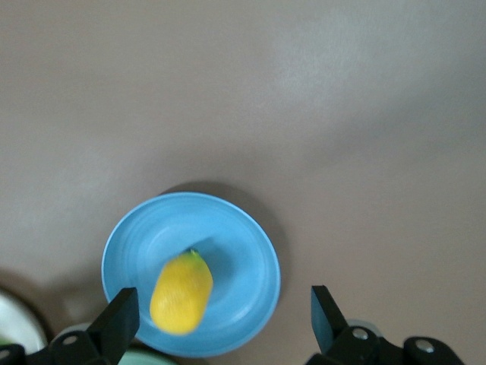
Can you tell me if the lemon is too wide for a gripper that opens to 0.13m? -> no
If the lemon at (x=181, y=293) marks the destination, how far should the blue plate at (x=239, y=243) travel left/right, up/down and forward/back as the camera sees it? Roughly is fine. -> left: 0.06m / down: 0.04m / back: 0.04m
